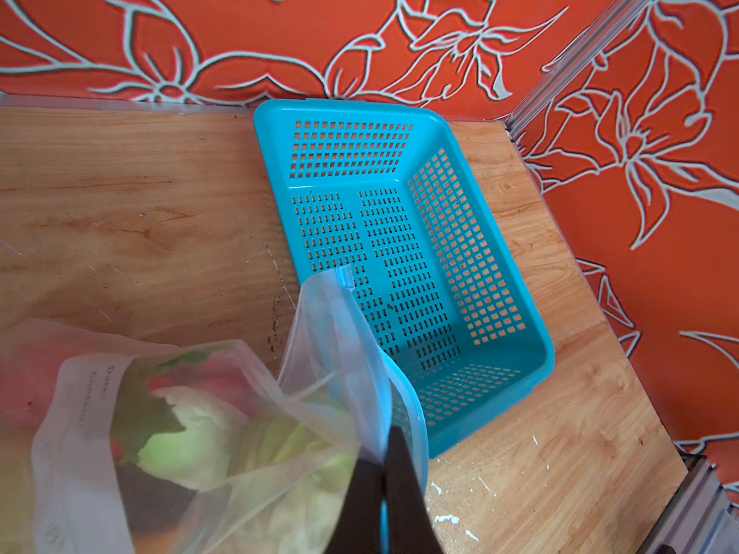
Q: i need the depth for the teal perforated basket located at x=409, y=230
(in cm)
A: About 47.0 cm
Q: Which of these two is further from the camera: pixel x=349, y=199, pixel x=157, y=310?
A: Pixel x=349, y=199
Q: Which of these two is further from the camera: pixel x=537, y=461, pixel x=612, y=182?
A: Pixel x=612, y=182
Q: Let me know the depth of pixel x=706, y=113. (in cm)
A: About 46.2 cm
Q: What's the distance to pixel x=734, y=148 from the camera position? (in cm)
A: About 44.6 cm
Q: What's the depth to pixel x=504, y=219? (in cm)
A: About 57.0 cm
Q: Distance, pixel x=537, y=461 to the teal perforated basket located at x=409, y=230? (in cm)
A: About 34.7 cm
